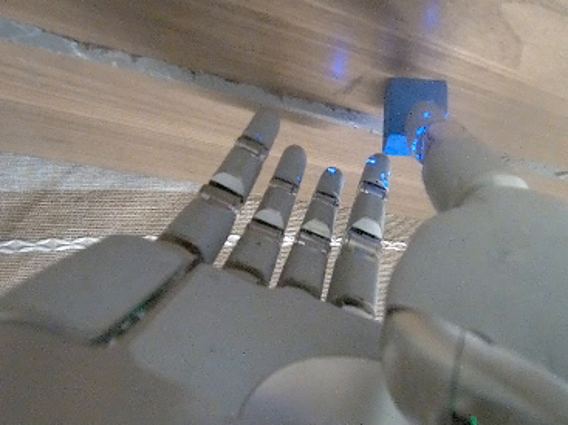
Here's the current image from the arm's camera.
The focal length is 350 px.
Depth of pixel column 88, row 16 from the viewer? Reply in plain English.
From the viewpoint of this photo, pixel column 88, row 16 is 5.4 inches away.
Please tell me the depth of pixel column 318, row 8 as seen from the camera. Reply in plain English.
Seen from the camera, pixel column 318, row 8 lies at a depth of 4.4 inches.
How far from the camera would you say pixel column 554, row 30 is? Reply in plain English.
From where the picture was taken, pixel column 554, row 30 is about 4.0 inches away.
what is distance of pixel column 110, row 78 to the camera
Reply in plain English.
In camera coordinates, pixel column 110, row 78 has a depth of 7.2 inches.
